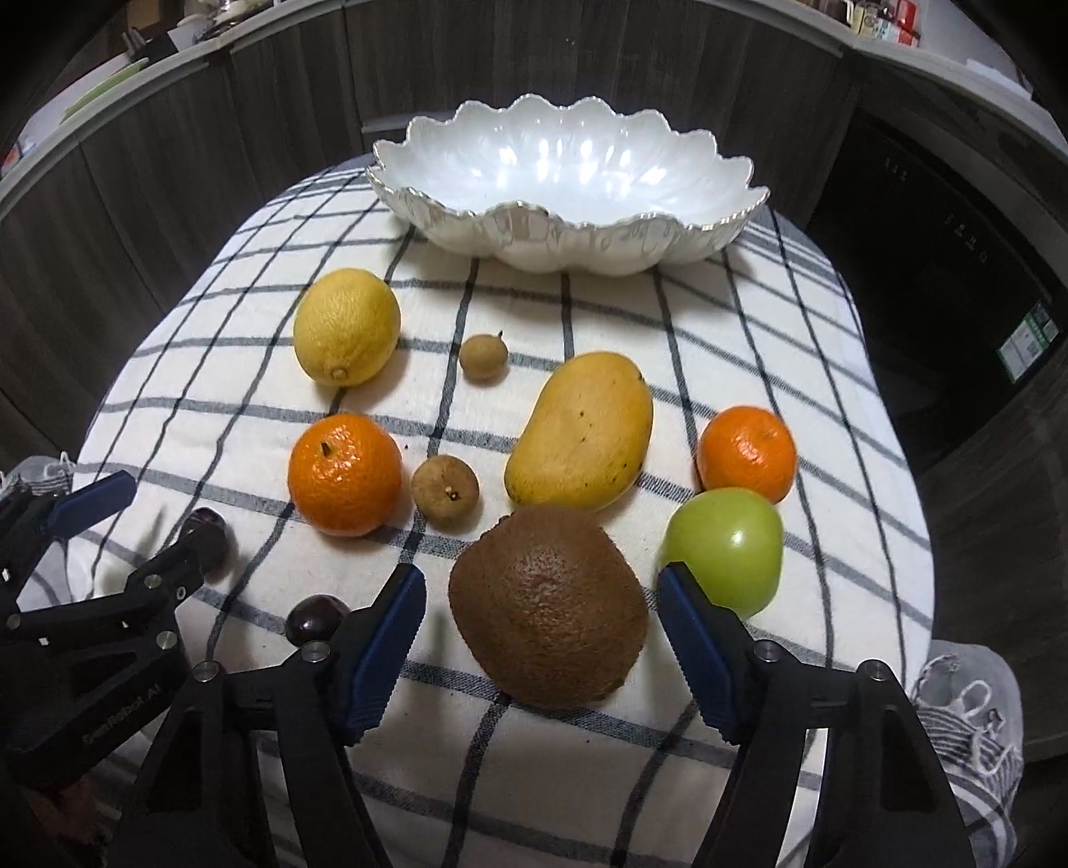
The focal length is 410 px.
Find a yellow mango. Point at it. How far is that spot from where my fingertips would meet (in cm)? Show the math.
Where the fingertips would meet: pixel (543, 573), depth ≈ 12.9 cm
Yellow mango: pixel (584, 441), depth ≈ 14.6 cm
Ahead = object depth - fingertip depth = 14.6 - 12.9 = 1.7 cm
Right of the fingertips ≈ 1.5 cm
Down from the fingertips ≈ -4.3 cm
Distance = sqrt(ahead^2 + right^2 + down^2) = sqrt(1.7^2 + 1.5^2 + (-4.3)^2) = 4.9 cm
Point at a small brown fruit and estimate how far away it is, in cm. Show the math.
Location: (484, 354)
Edges: (458, 357), (507, 357)
Apparent size = 507 - 458 = 49 px
Real size ≈ 2.3 cm
Distance = focal length * real size / apparent size = 410 * 2.3 / 49 = 19.2 cm
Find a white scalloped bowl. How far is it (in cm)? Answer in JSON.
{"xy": [535, 185], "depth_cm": 30.0}
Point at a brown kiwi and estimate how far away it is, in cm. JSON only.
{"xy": [547, 604], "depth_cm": 10.2}
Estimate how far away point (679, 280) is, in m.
0.249
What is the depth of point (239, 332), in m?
0.215
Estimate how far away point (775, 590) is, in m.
0.120
